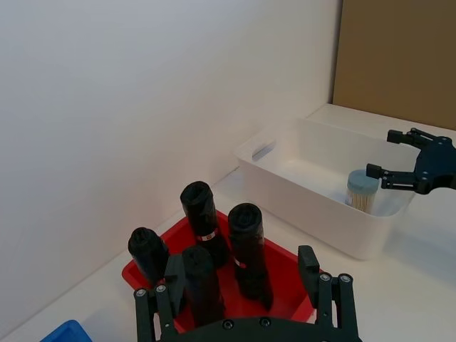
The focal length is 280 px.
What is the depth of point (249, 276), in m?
0.365
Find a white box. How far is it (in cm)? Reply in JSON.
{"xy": [296, 164], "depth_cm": 65.7}
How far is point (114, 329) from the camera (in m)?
0.405
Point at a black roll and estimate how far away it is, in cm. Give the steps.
Pixel: (244, 216)
Opposite edges: (234, 259), (264, 255)
Apparent size = sqrt((264 - 234)**2 + (259 - 255)**2) = 30 px
Physical size ~ 3.9 cm
Distance = focal length * physical size / apparent size = 280 * 3.9 / 30 = 36.4 cm
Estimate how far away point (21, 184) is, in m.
0.358
